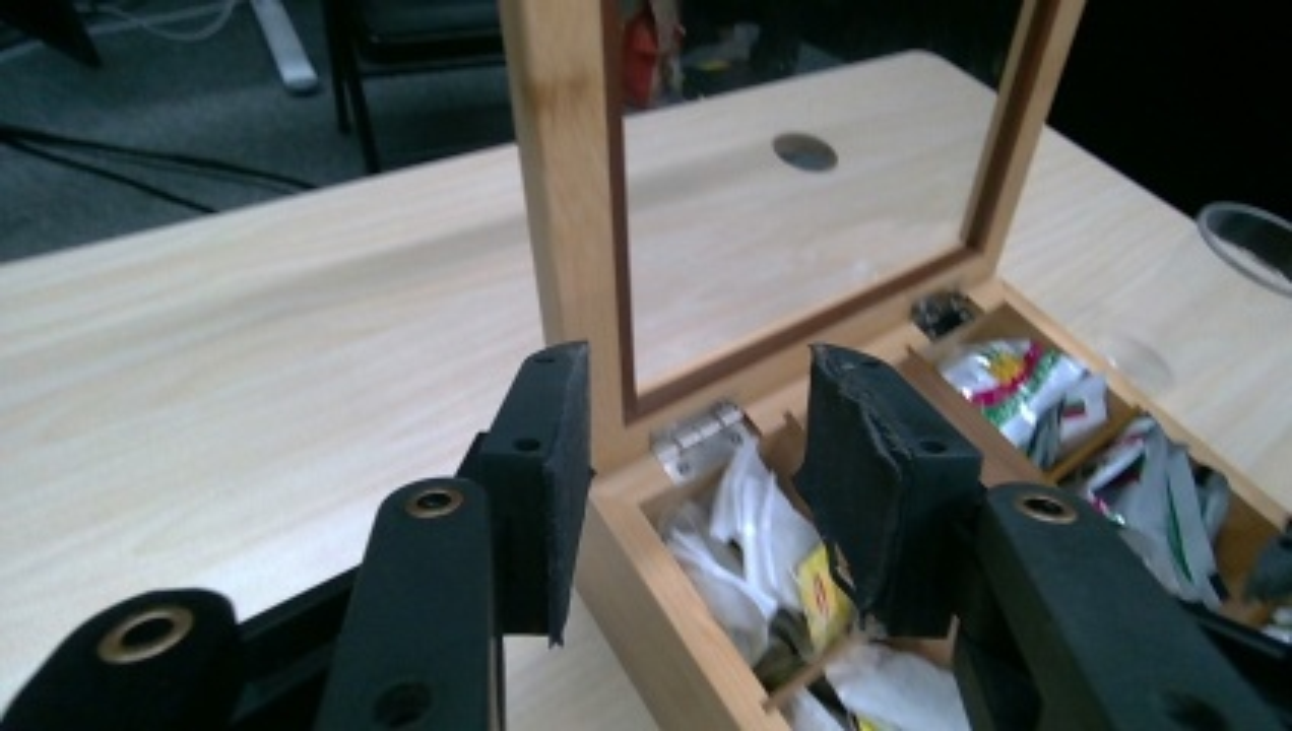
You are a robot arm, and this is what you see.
The lid at (729, 153) needs to end up where the hinge at (693, 446) is; how far left/right, up/down and forward/back should it go by the camera's axes? Use inches. Roughly is fine. Count right and down and forward as positive. Answer in JSON.
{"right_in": 0, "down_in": 4, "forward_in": 1}
Quick check: is the hinge at (693, 446) more than 1.5 inches wide? Answer in JSON.
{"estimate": false}
